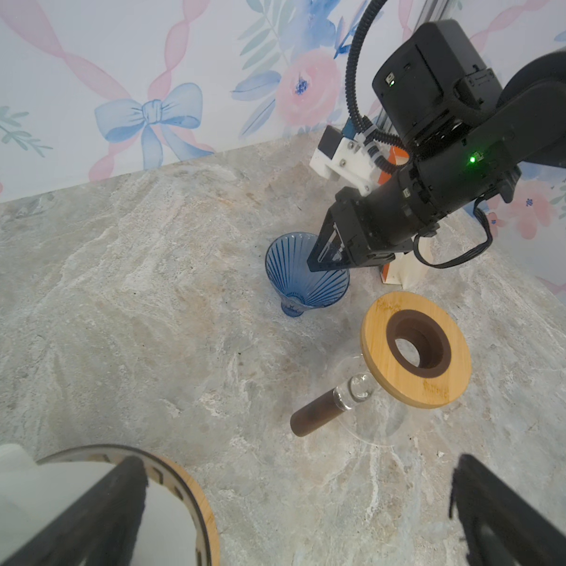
To aim at the white coffee filter near (1, 510), where should the TCP go, across and up or down? Roughly is fine. Spell it out.
Answer: Eleven centimetres left, three centimetres down.
In the direction the gripper is pointing, how far off is the brown handle near (312, 416)? Roughly is fine. Spell it out.
Answer: Fourteen centimetres.
What's the range from the camera to the white coffee filter near (1, 510)? Roughly is fine. Spell it out.
Answer: Twelve centimetres.
Would you say the brown handle near (312, 416) is left or right of the gripper?
Answer: Right.
